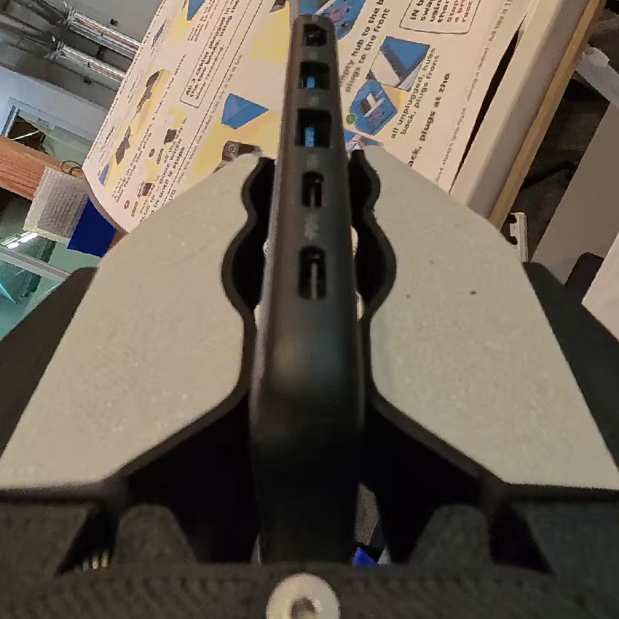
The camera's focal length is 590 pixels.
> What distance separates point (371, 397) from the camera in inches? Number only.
2.9
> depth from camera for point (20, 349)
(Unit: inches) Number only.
3.1
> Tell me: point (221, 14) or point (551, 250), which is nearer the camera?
point (221, 14)
